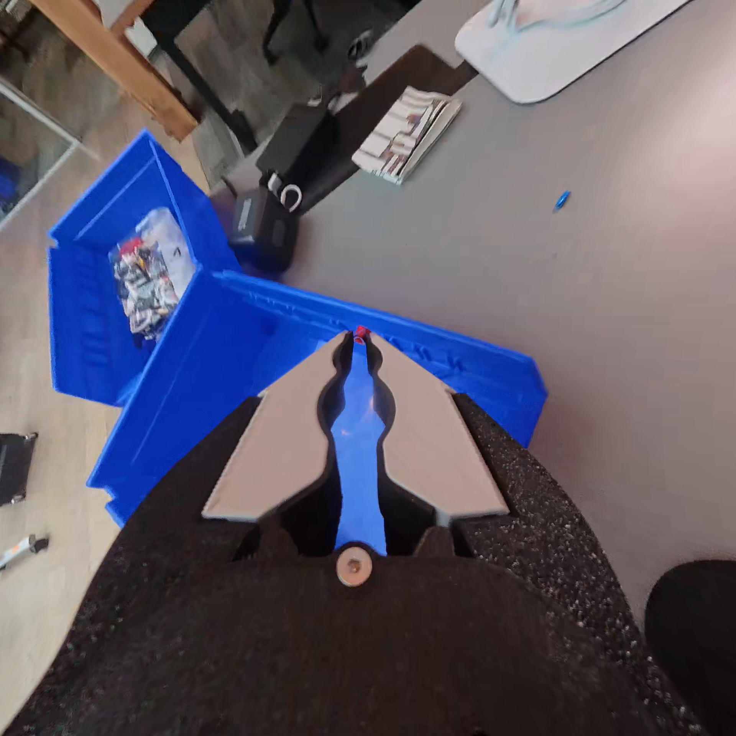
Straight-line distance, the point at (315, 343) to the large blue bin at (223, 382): 10.6 centimetres.
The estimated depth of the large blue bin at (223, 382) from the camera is 32.9 centimetres.
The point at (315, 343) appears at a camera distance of 33.4 centimetres.
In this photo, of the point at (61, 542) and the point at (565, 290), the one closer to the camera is the point at (565, 290).
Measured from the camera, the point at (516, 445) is 8.0 centimetres away.
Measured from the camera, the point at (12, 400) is 208.2 centimetres away.
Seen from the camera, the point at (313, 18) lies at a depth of 162.1 centimetres.
